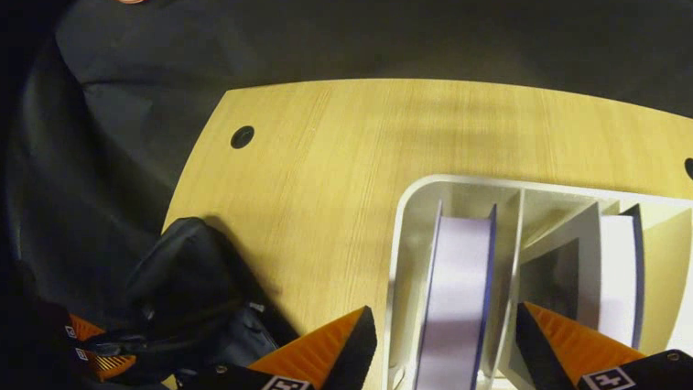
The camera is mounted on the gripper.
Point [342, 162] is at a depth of 0.451 m.
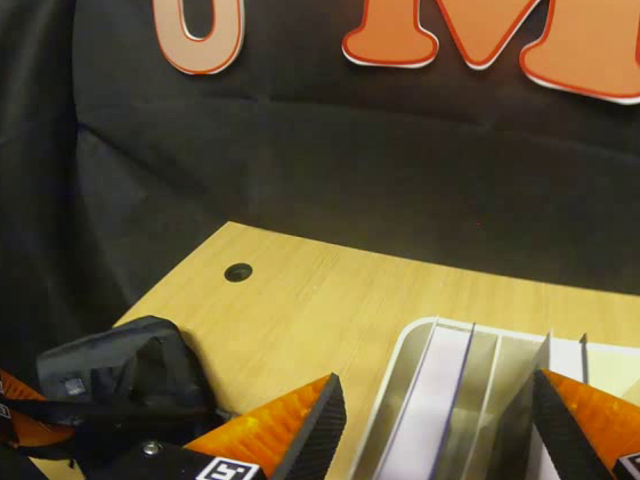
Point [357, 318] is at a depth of 0.555 m.
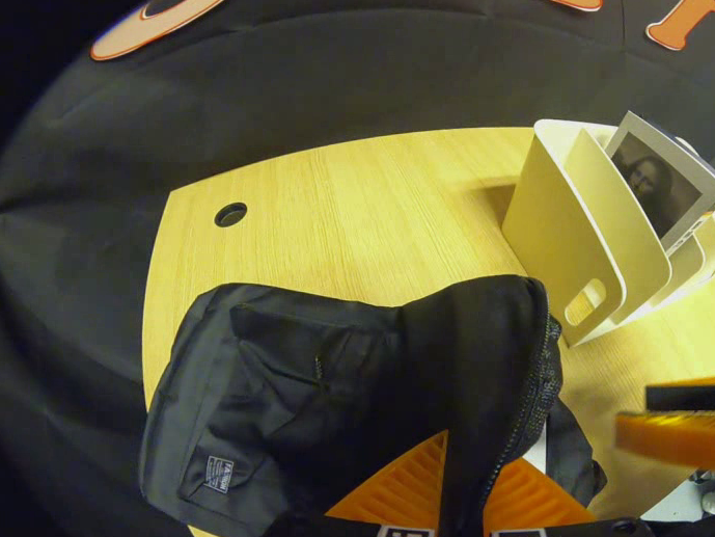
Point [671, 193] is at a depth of 0.245 m.
